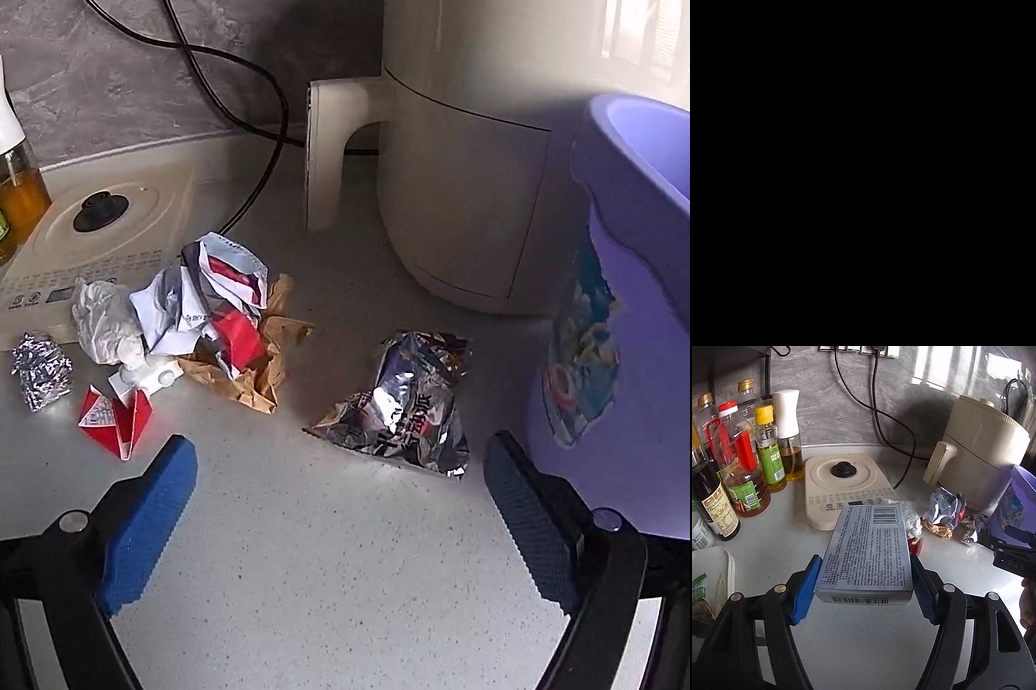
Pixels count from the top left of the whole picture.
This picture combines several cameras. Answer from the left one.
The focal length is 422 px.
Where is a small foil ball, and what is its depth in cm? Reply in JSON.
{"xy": [42, 370], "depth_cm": 20.6}
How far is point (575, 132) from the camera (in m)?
0.162
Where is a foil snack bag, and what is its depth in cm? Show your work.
Position in the image: (400, 400)
Edges: (384, 457), (417, 331)
Size in pixels = sqrt((417 - 384)^2 + (457 - 331)^2) = 130 px
Physical size: about 6.2 cm
Distance = focal length * physical size / size in pixels = 422 * 6.2 / 130 = 20.1 cm
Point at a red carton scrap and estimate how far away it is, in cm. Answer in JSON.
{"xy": [117, 417], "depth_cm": 21.3}
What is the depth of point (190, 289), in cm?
17.0
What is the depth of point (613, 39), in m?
0.127
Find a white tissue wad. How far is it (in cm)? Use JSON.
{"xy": [102, 318], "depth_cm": 21.2}
